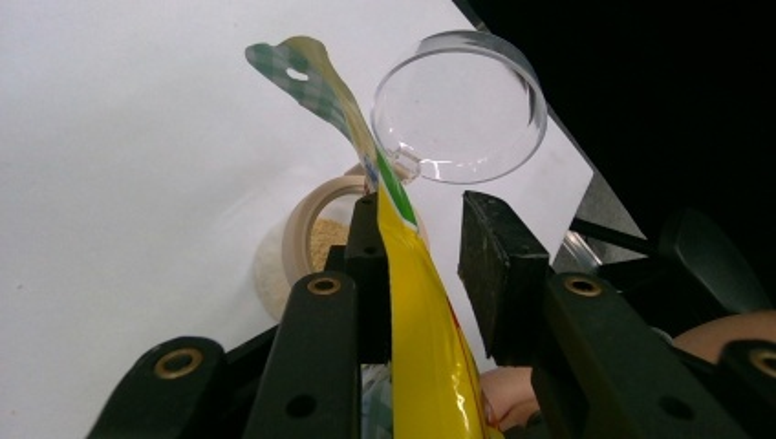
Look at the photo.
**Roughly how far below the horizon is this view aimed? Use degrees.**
58 degrees.

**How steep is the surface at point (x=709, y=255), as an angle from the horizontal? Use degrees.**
5 degrees.

